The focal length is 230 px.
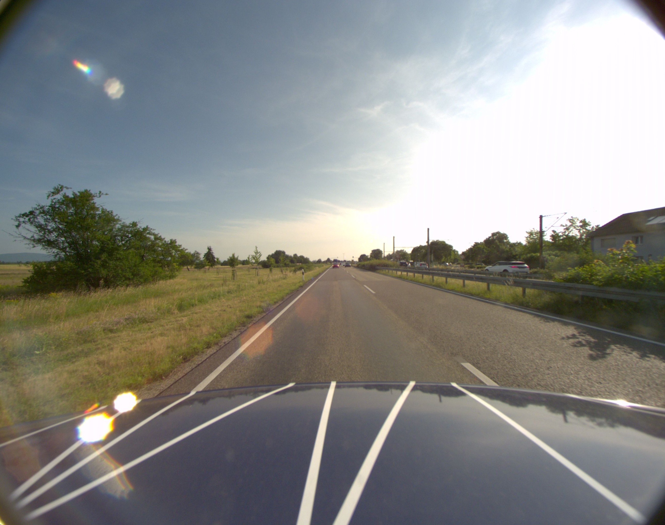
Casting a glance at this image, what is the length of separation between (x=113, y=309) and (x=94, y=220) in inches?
332

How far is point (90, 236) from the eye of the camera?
48.6 ft

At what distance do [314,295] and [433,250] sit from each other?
236ft

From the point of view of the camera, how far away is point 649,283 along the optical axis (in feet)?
15.9

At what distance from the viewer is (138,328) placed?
25.9 feet

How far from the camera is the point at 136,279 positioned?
17.1 metres

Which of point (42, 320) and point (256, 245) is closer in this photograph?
point (42, 320)

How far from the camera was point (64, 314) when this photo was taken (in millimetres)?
10004

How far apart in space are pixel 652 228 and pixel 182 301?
5252 cm

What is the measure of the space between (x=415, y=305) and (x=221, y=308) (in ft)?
25.4

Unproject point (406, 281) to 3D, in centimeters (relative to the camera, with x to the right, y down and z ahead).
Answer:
(558, 128, 1797)

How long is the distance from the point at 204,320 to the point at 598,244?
54.7 meters

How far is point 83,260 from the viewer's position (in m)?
16.0

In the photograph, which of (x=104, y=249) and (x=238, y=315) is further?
(x=104, y=249)

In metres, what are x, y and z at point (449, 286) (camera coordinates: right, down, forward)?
(7.10, 1.30, 14.40)

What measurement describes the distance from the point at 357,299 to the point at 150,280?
16771 millimetres

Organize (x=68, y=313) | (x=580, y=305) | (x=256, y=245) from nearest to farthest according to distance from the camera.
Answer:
(x=580, y=305), (x=68, y=313), (x=256, y=245)

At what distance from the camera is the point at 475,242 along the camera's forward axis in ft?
257

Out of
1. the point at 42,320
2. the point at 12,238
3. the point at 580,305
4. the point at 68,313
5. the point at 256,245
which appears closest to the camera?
the point at 580,305

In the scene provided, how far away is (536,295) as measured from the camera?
9.01 meters

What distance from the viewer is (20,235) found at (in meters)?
14.3

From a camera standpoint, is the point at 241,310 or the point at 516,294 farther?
the point at 516,294

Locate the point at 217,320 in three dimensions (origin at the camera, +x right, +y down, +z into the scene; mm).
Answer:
(-3583, 1710, 7192)
